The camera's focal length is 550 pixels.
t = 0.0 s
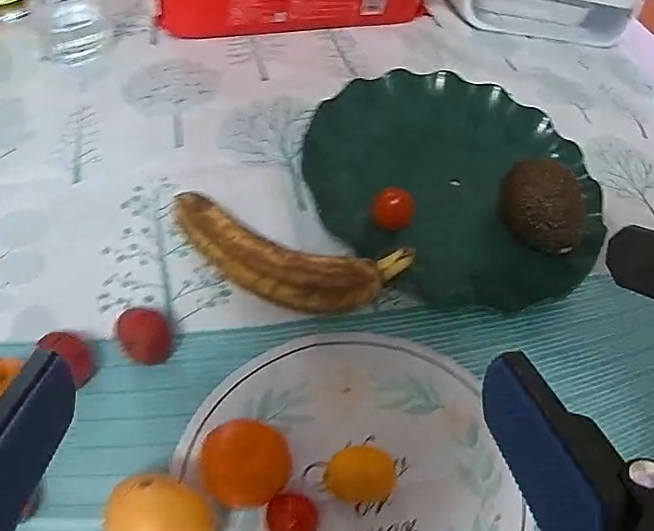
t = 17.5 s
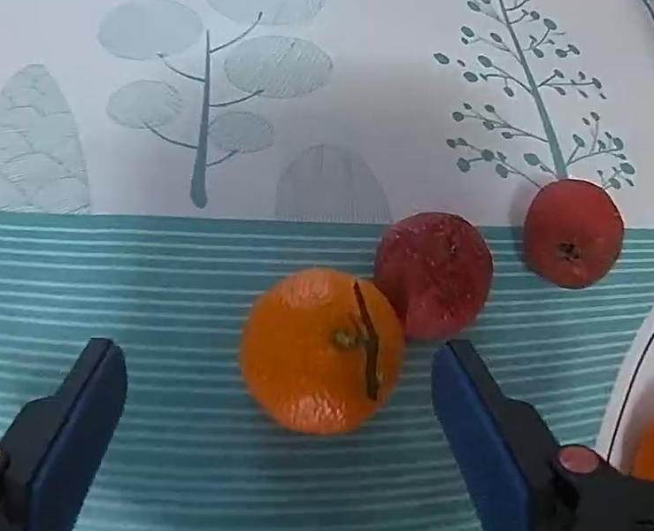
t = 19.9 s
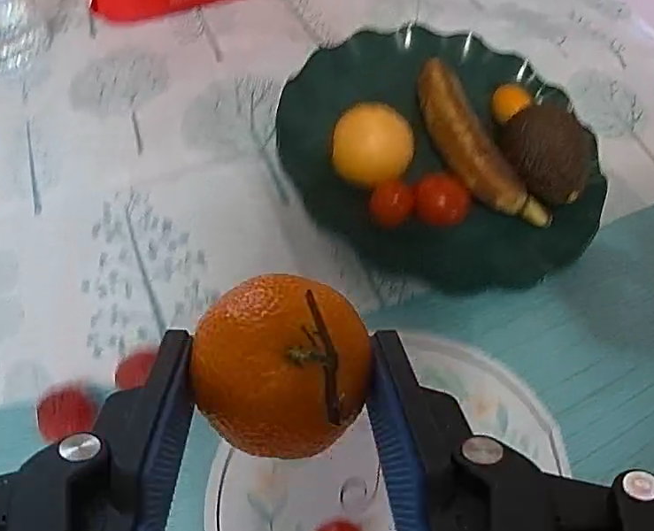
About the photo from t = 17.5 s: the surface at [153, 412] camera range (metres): 0.138
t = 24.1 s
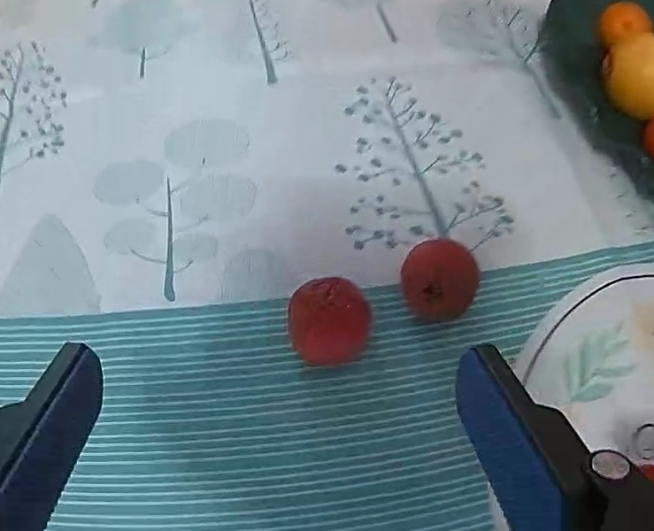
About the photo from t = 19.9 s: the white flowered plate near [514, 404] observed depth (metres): 0.302
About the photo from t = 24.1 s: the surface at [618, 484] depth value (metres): 0.074
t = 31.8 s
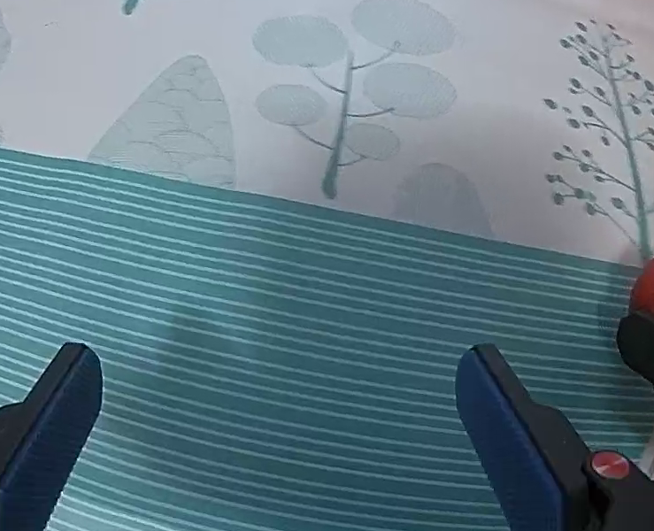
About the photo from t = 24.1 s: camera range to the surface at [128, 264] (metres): 0.237
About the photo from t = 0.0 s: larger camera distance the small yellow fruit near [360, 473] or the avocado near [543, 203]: avocado
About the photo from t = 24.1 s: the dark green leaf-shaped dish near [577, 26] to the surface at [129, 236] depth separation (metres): 0.074
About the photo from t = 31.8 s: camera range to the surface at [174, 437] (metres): 0.155
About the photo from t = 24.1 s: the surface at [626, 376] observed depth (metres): 0.222
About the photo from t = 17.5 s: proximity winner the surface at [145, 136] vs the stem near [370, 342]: stem near [370, 342]
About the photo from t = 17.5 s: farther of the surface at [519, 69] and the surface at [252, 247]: surface at [519, 69]
